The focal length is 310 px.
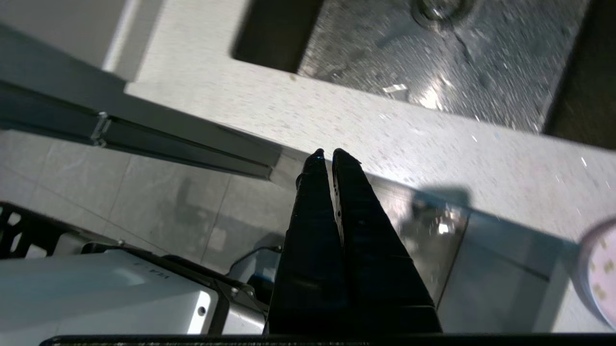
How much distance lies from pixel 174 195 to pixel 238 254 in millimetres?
499

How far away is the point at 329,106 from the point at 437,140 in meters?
0.142

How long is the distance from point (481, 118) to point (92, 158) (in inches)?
83.60

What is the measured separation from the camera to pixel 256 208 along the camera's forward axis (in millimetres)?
1516

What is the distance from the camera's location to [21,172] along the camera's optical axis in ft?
6.899

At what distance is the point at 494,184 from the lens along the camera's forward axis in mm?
345

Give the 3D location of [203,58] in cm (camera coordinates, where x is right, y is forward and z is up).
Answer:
(-16.7, 49.2, 18.6)

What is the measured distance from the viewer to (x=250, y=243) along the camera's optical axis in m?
1.515

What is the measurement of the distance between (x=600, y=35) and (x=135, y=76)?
740 mm

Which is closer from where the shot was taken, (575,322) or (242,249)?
(575,322)

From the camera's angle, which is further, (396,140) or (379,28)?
(379,28)

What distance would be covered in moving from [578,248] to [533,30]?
1.365 ft

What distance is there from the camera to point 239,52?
48.7cm

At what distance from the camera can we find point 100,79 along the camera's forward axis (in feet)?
1.816

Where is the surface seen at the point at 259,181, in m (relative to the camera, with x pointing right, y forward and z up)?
(-0.239, 1.505, -0.024)

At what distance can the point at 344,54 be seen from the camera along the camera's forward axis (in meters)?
0.654

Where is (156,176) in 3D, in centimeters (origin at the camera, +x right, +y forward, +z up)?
(-84.6, 173.3, 0.0)

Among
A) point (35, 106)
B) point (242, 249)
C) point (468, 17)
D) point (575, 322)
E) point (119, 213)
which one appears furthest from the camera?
point (119, 213)

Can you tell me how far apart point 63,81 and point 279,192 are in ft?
3.379

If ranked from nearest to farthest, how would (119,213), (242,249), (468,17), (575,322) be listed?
(575,322)
(468,17)
(242,249)
(119,213)

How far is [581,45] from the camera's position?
502 mm

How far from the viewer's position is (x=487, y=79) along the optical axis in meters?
0.559
